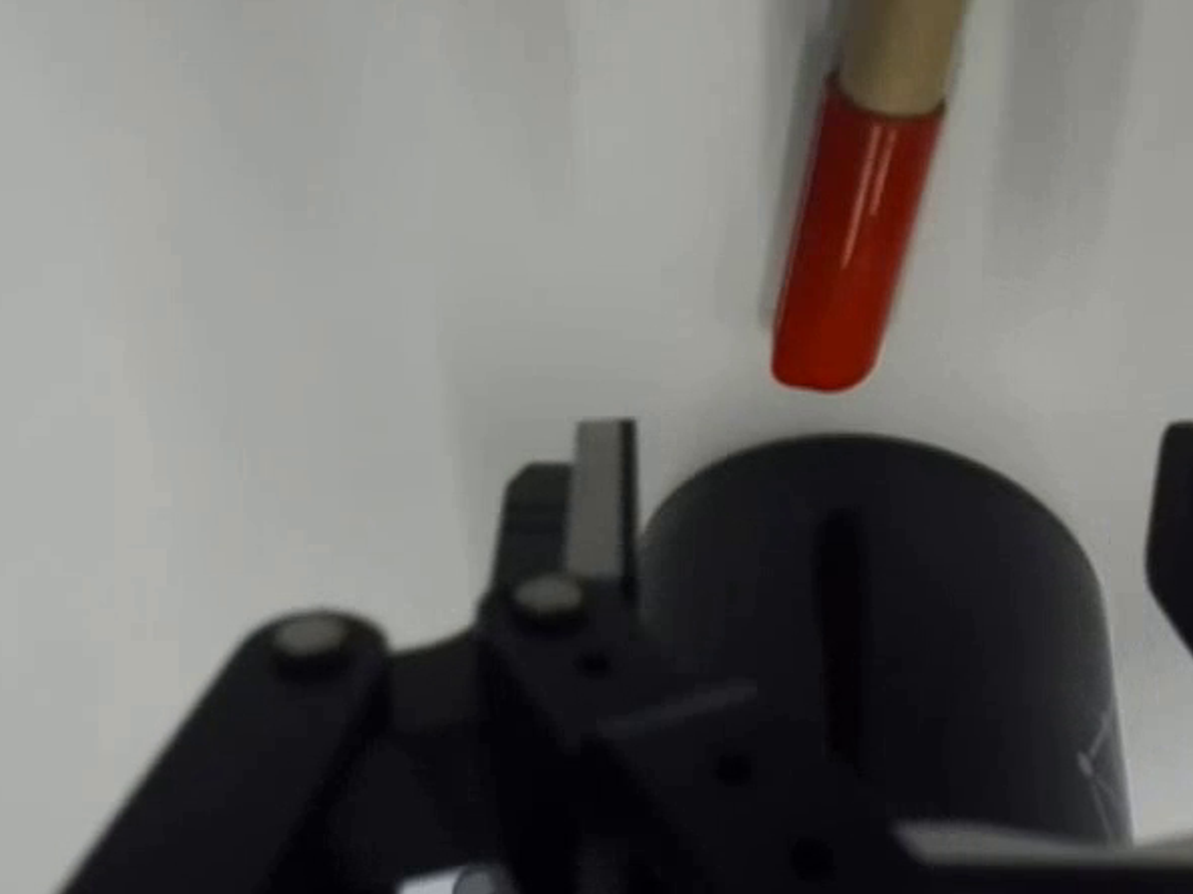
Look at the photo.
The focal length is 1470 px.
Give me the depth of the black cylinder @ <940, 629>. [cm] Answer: Roughly 20.9 centimetres
